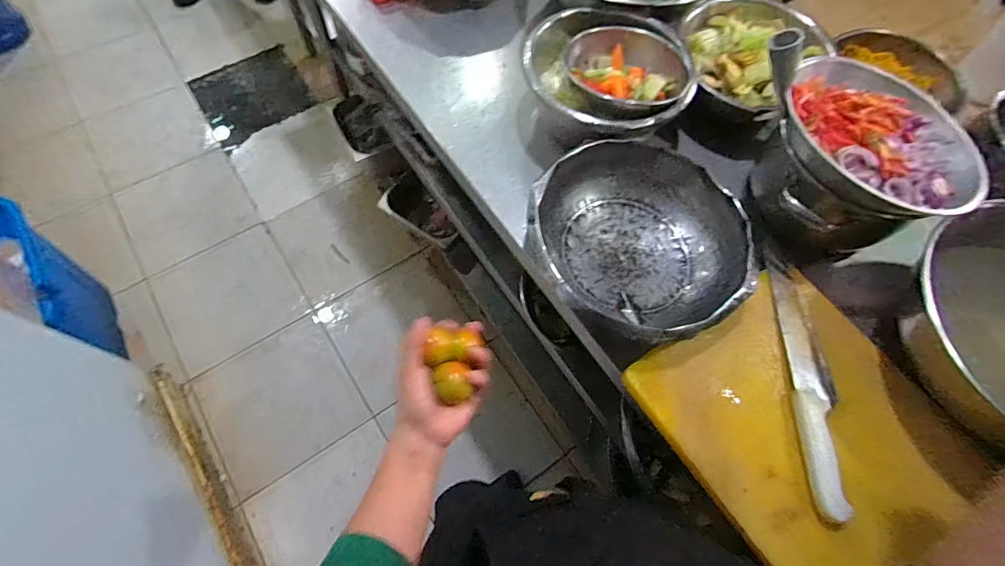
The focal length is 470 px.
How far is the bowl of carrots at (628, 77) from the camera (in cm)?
70.4
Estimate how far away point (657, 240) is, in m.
0.580
